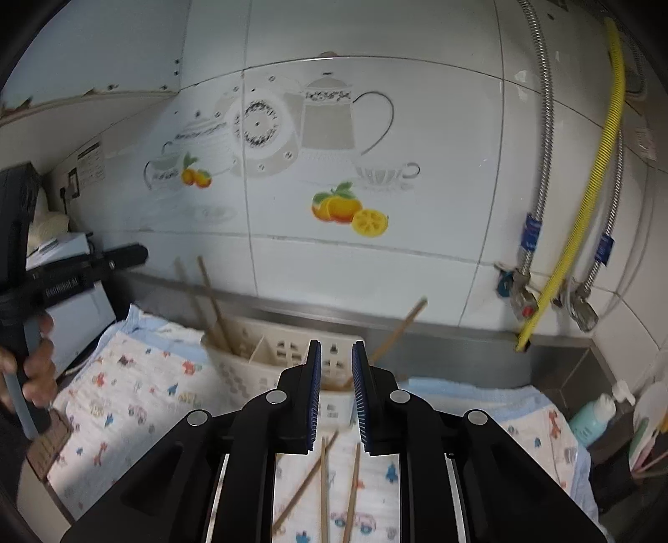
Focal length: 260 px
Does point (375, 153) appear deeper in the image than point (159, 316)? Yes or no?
no
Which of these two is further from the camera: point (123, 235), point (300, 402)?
point (123, 235)
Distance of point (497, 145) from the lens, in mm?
around 228mm
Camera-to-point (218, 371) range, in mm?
around 309mm
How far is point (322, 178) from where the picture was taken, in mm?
around 304mm
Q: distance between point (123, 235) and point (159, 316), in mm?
around 213mm
